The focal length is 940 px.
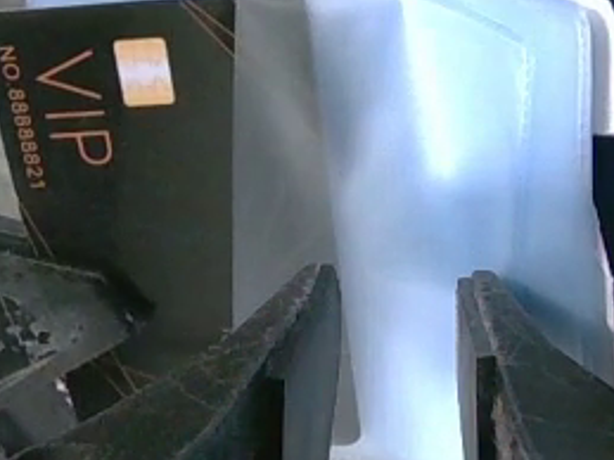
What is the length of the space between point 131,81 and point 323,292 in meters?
0.046

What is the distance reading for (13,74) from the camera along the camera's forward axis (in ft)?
0.512

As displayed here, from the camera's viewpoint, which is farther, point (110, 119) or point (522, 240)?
point (110, 119)

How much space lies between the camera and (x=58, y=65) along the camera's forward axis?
154mm

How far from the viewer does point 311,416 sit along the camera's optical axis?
128mm

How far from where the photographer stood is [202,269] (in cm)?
16.9

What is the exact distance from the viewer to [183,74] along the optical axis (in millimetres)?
152

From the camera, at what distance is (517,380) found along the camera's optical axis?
0.308 feet

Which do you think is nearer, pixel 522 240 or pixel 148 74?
pixel 522 240

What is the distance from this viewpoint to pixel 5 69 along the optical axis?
6.13 inches

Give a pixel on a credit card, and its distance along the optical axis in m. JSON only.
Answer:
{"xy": [136, 183], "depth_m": 0.162}

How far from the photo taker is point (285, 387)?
104 millimetres

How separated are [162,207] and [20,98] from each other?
0.029 meters

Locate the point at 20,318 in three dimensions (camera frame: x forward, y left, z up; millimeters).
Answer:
(169, 48, -15)

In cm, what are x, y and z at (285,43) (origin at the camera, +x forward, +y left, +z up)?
(14.8, 0.3, 2.9)

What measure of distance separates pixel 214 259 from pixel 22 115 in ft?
0.130

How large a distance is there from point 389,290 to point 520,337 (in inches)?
1.99
